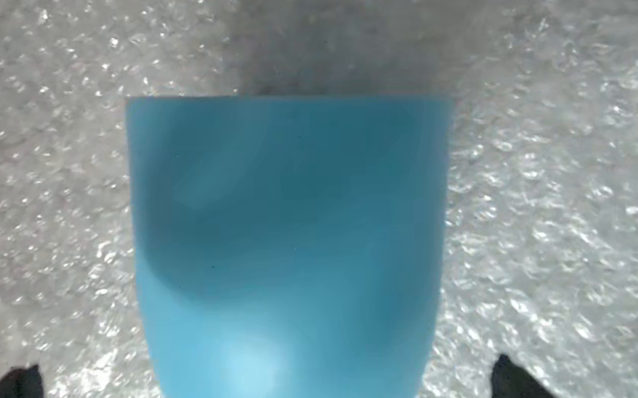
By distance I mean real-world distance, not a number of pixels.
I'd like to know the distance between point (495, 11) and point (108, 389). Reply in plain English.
I'd say 7.7 inches.
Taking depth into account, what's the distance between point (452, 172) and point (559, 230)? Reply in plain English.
1.4 inches or so.
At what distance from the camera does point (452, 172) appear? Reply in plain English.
Estimated at 6.8 inches.
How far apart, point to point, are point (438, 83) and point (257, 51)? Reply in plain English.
I'd say 2.5 inches.
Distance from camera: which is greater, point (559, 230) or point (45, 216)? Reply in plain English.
Farther: point (45, 216)
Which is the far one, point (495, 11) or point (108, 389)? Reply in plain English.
That's point (108, 389).
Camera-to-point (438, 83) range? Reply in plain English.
It's about 6.6 inches away.
